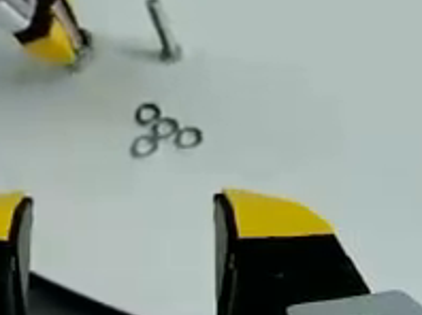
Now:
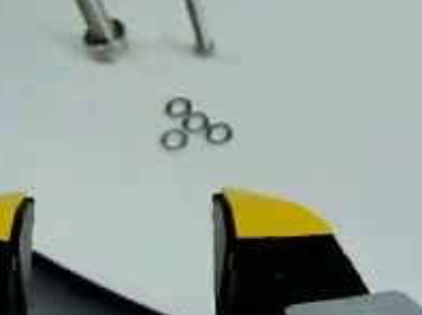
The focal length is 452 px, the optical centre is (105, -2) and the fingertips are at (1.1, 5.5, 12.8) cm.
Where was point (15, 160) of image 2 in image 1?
out of view
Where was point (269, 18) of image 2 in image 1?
[235, 19]
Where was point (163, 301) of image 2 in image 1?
[150, 310]
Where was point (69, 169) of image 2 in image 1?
[43, 180]
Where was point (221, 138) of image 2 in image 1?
[190, 143]
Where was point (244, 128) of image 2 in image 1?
[212, 132]
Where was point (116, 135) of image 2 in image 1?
[86, 143]
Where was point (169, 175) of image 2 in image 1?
[142, 182]
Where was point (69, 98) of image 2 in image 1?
[38, 110]
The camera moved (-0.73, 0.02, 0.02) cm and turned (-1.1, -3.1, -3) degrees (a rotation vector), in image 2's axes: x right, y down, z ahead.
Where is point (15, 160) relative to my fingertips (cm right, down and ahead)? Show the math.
Match in image 1: out of view, so can't triangulate
Estimated depth ≈ 33.0 cm
Right of the camera ≈ -6.9 cm
Down from the camera ≈ 12.6 cm
Offset = (right, down, depth) − fingertips = (-6.9, 12.6, 33.0) − (1.1, 5.5, 12.8) = (-8.0, 7.1, 20.2) cm
Is that point where the fingertips would close? no
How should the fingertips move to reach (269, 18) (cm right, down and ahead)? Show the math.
Match in image 1: (235, 19)
Lens distortion: small
Without the rotation = (235, 19) rotated by (1.1, 3.1, 3) degrees = (261, 18)
Shift in x = 261 − 269 = -8 px, too small to triangulate
Estimated depth ≈ 35.3 cm
Right of the camera ≈ 13.4 cm
Down from the camera ≈ 1.6 cm
Offset = (right, down, depth) − fingertips = (13.4, 1.6, 35.3) − (1.1, 5.5, 12.8) = (12.3, -3.9, 22.5) cm
Is that point where the fingertips would close? no
